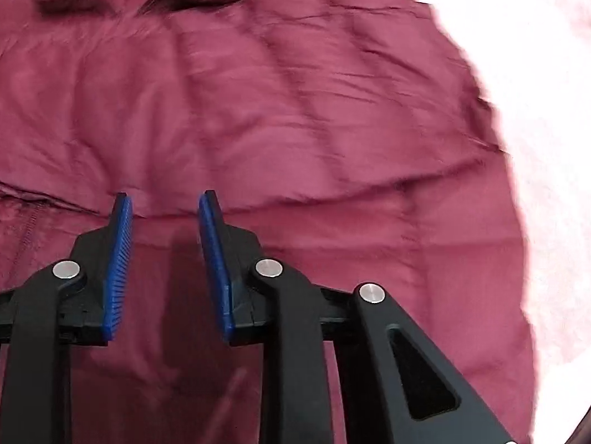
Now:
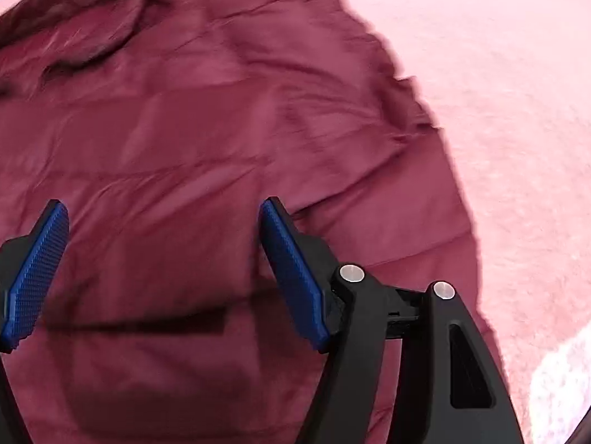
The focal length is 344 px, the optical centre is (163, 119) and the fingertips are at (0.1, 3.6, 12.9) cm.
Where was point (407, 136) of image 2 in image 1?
[485, 149]
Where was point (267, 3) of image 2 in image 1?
[385, 7]
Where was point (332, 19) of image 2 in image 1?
[435, 38]
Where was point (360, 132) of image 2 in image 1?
[451, 133]
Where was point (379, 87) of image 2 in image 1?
[468, 103]
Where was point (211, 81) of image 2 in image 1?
[330, 53]
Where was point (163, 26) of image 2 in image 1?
out of view
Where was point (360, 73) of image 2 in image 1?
[454, 87]
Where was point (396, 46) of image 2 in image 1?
[482, 75]
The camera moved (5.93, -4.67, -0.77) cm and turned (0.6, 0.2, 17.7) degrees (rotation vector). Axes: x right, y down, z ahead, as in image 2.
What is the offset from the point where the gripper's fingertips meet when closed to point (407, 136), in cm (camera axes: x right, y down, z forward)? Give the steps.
In image 1: (485, 149)
Lens distortion: too large to triangulate
Estimated depth ≈ 14.1 cm
Right of the camera ≈ 12.3 cm
Down from the camera ≈ 0.9 cm
From the fingertips = (right, down, depth) - fingertips = (12.3, 0.9, 14.1) - (0.1, 3.6, 12.9) = (12.2, -2.7, 1.2) cm
Between the fingers? no
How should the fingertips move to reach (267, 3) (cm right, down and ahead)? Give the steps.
In image 1: (385, 7)
Lens distortion: too large to triangulate
Estimated depth ≈ 20.7 cm
Right of the camera ≈ 6.8 cm
Down from the camera ≈ -7.5 cm
From the fingertips = (right, down, depth) - fingertips = (6.8, -7.5, 20.7) - (0.1, 3.6, 12.9) = (6.7, -11.1, 7.8) cm
Between the fingers? no
